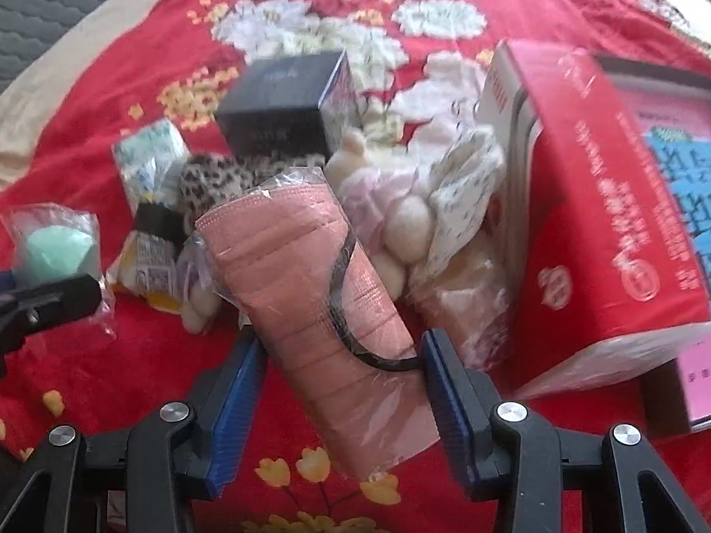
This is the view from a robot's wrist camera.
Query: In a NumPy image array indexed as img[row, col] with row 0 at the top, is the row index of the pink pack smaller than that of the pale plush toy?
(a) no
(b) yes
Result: (a)
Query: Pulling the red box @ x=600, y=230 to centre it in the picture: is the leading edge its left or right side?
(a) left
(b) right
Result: (a)
